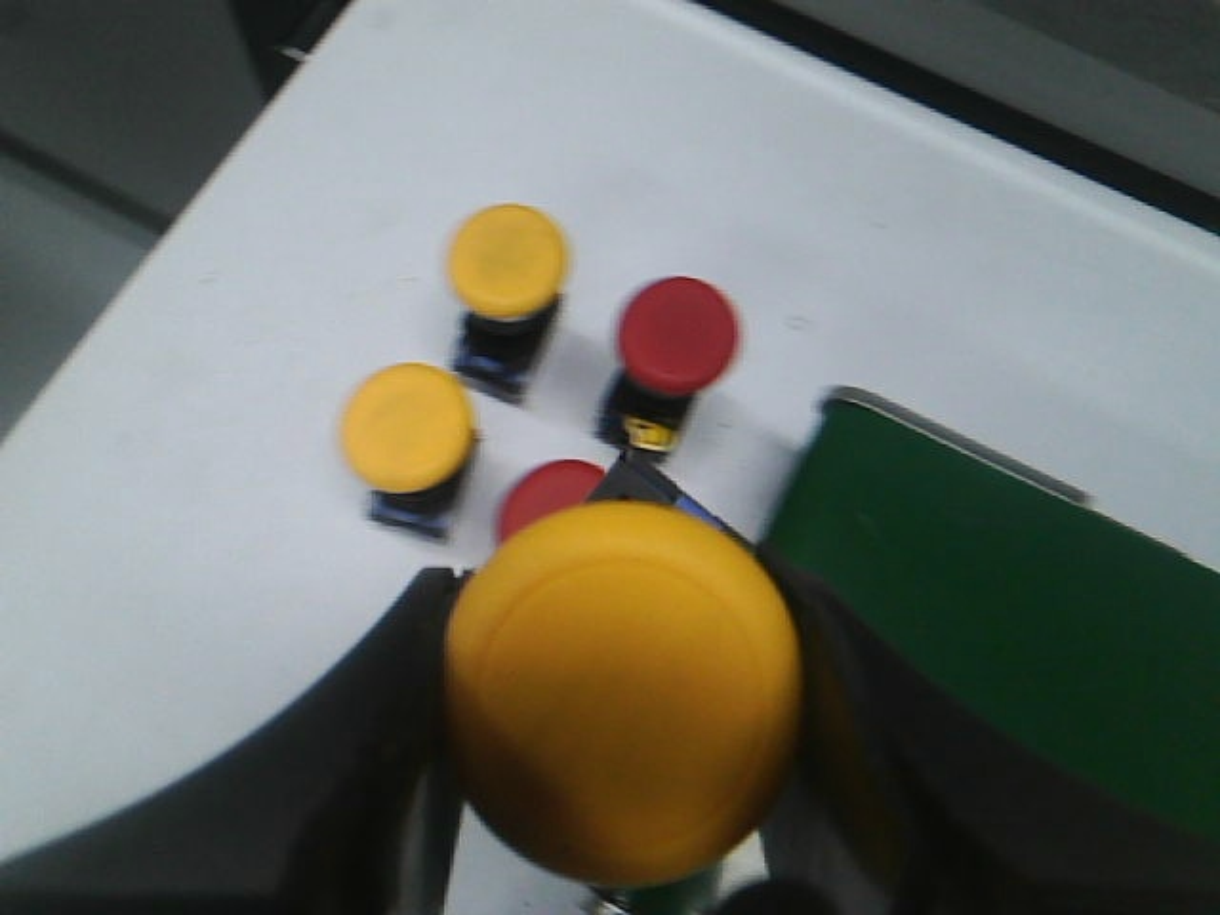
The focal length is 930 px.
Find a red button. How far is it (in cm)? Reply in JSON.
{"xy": [679, 323], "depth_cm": 27.7}
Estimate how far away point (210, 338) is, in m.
0.34
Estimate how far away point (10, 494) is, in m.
0.32
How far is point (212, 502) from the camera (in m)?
0.32
